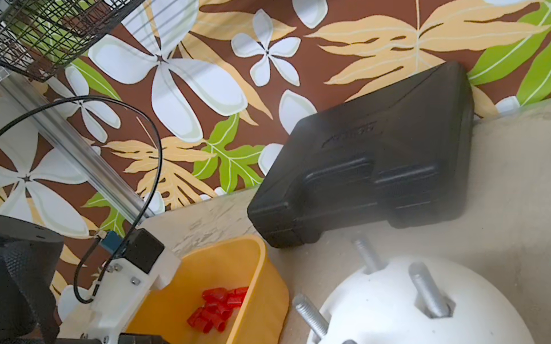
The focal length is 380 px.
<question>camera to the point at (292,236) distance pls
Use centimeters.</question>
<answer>approx. 42.4 cm</answer>
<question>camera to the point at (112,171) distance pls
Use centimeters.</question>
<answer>approx. 84.5 cm</answer>
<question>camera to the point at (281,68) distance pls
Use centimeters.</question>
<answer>approx. 53.8 cm</answer>
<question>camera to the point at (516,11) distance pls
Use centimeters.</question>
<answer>approx. 38.4 cm</answer>
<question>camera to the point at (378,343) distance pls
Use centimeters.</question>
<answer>approx. 14.8 cm</answer>
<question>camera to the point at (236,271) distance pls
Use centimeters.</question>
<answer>approx. 41.9 cm</answer>
